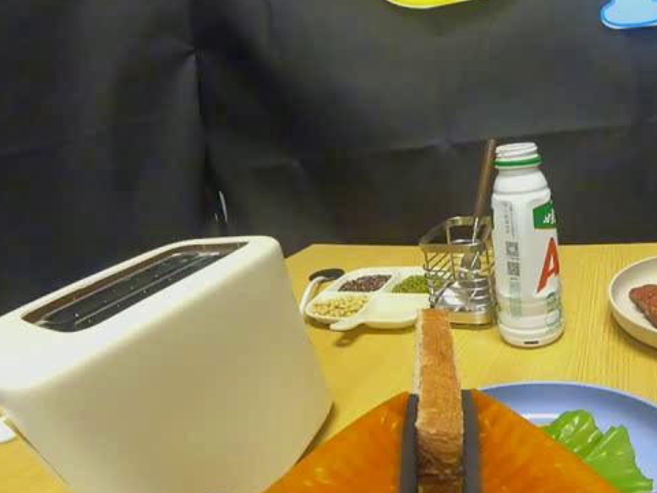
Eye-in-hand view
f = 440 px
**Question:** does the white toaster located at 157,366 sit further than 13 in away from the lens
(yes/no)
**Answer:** No.

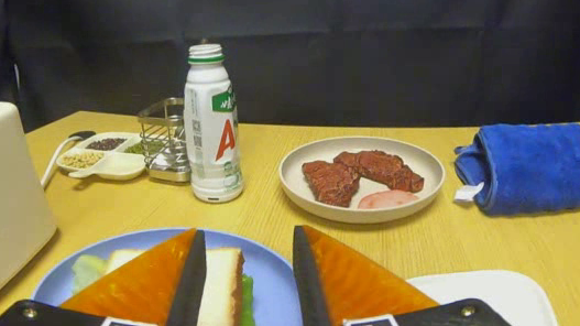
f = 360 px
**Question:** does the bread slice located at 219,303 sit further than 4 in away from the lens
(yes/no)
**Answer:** Yes.

